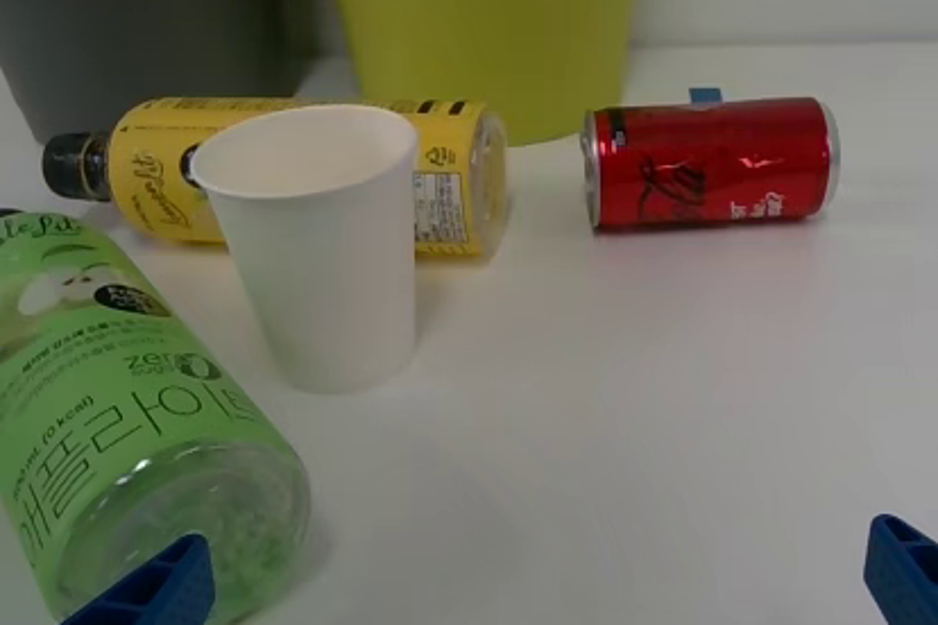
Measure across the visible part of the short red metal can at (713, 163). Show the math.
Actual size ≈ 10.8 cm
Endpoints: (584, 173), (840, 155)
Size in pixels = √((840 − 584)² + (173 − 155)²) = 257 px
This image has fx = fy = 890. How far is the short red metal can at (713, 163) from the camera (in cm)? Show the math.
Depth = focal length × actual size ÷ size in pixels = 890 × 10.8 ÷ 257 = 37.4 cm
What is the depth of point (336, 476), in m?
0.28
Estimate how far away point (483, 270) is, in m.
0.38
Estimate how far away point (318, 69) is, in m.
0.61
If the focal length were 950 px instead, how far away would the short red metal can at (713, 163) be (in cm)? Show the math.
Depth = focal length × actual size ÷ size in pixels = 950 × 10.8 ÷ 257 = 39.9 cm
